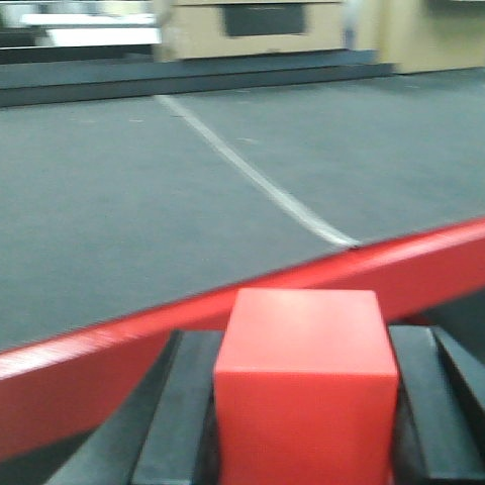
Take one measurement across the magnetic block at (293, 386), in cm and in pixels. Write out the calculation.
Actual span ≈ 3.3 cm
Edges: (214, 386), (397, 386)
Span in pixels = 397 − 214 = 183 px
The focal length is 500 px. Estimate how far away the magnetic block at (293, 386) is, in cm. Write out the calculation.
Depth = focal length × actual span / span in pixels = 500 × 3.3 / 183 = 9.0 cm
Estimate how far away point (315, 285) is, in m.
0.559
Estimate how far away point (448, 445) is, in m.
0.076
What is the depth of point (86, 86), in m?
1.240
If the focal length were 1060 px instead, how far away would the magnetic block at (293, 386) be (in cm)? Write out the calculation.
Depth = focal length × actual span / span in pixels = 1060 × 3.3 / 183 = 19.1 cm
